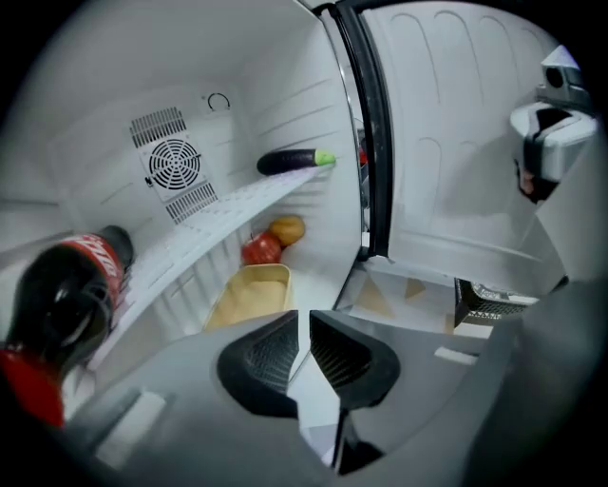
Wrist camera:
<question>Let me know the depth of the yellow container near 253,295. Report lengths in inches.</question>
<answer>~9.8 inches</answer>
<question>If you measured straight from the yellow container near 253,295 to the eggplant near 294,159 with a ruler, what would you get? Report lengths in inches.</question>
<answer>~10.0 inches</answer>
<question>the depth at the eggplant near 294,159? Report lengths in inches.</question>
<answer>~8.9 inches</answer>
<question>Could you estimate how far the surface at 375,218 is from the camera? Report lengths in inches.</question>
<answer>~9.6 inches</answer>
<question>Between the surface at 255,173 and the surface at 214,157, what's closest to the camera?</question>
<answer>the surface at 214,157</answer>
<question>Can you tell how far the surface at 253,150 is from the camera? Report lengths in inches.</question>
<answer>~10.6 inches</answer>
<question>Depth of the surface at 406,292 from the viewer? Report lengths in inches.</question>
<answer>~9.4 inches</answer>
